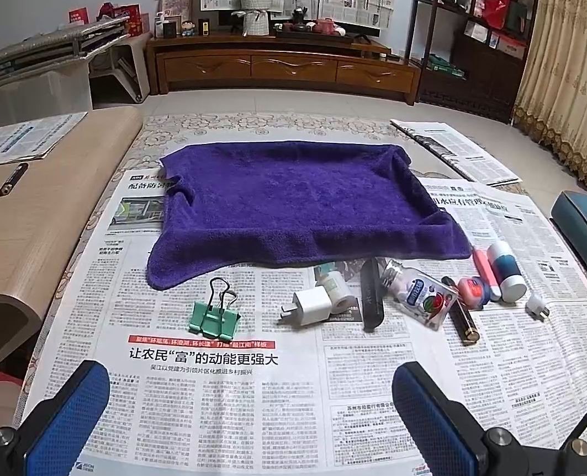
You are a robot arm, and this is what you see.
[request] How far is it from the surface at (445, 406) over to the surface at (328, 315)?
1: 235 mm
2: 136 mm
3: 406 mm
4: 79 mm
[reply] 1
[request] Please compare the surface at (286, 465) and the surface at (379, 250) and say which is nearer to the camera.
1: the surface at (379, 250)
2: the surface at (286, 465)
[reply] 2
[request] How far is it from the surface at (154, 86) over to the surface at (286, 465)?
1: 3335 mm
2: 2326 mm
[reply] 2
